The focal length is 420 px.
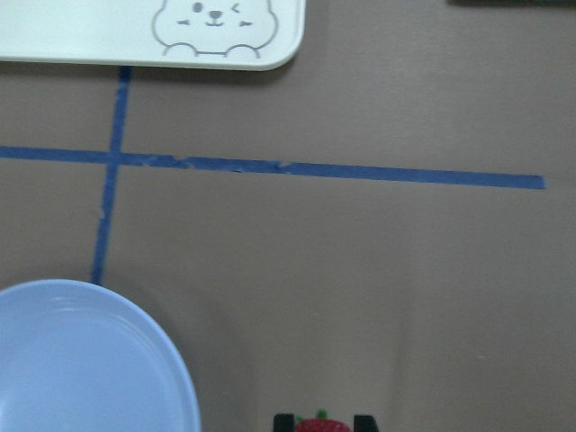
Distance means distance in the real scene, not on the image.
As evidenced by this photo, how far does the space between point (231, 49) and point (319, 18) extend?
2.96 inches

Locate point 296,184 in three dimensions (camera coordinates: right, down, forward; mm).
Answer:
(6, -23, 312)

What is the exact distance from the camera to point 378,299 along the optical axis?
0.29 metres

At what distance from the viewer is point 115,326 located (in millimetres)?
297

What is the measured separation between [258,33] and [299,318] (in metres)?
0.22

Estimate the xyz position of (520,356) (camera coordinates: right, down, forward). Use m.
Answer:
(0.156, 0.096, 0.281)

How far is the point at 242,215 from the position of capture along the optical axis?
12.23 inches

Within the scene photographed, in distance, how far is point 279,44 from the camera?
1.082ft

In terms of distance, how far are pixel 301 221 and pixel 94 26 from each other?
23.8cm

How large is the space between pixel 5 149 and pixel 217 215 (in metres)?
0.18

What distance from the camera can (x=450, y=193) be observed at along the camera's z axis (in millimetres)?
303

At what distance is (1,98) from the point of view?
340 mm

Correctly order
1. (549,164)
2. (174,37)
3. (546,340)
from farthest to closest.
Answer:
(174,37)
(549,164)
(546,340)

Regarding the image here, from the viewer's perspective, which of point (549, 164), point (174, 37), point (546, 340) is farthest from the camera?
point (174, 37)

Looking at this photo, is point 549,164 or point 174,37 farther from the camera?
point 174,37

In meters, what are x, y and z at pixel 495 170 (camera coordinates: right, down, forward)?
(0.151, -0.032, 0.304)

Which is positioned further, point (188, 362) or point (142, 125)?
point (142, 125)

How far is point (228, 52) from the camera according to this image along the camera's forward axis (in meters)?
0.33

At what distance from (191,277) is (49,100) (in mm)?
189

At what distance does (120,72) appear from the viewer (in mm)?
337

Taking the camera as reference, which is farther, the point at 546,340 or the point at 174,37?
the point at 174,37

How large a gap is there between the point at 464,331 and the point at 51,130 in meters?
0.35

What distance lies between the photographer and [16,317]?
0.30 metres
